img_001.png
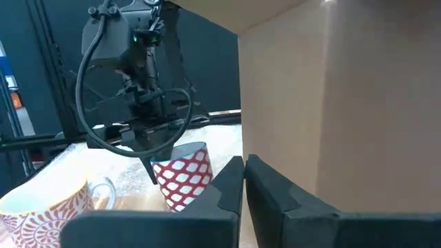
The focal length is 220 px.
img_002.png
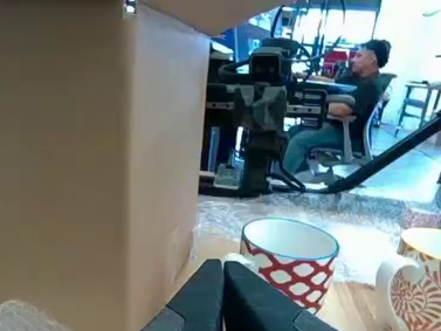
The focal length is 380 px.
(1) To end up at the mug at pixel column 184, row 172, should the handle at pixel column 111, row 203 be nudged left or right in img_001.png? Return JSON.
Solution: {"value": "right"}
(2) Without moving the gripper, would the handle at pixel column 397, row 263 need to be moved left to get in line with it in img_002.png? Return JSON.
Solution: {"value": true}
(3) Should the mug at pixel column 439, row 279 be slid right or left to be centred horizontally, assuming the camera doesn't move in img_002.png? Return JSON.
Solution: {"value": "left"}
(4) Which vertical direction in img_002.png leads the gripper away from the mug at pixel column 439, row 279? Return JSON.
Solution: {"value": "up"}
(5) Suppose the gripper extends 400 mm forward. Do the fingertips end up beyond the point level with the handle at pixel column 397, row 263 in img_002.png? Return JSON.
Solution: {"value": true}
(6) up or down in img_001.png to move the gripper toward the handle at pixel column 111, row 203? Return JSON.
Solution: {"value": "down"}
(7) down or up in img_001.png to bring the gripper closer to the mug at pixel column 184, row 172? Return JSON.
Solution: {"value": "down"}
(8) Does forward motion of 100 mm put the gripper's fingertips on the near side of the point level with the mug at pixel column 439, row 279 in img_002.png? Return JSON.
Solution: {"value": true}
